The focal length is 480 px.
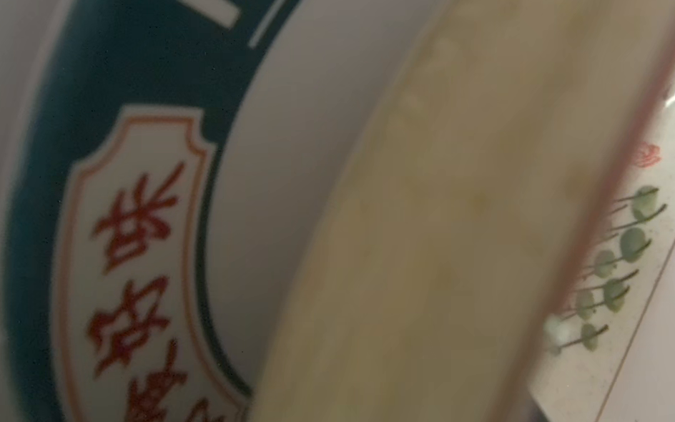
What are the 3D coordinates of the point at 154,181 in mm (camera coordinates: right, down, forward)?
(-23, -4, 67)

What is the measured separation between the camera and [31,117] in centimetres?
5.4

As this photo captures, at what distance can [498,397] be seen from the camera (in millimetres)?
67

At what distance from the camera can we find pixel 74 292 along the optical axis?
0.068 meters

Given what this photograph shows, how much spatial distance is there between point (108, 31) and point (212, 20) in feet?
0.038

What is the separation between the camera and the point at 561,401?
0.547ft

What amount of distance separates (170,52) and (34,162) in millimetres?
18

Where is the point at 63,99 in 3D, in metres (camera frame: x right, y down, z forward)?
(-0.029, -0.012, 0.055)

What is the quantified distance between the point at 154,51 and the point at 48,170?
1.6cm

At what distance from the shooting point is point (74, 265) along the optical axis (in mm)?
66

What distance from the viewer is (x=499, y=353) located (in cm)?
6.6

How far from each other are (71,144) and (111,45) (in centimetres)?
1.1

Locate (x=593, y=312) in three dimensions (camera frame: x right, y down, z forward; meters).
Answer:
(0.087, 0.031, 0.161)

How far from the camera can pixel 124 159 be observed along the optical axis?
0.206 ft

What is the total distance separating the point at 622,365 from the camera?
17.5 centimetres

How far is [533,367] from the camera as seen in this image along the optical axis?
70 millimetres
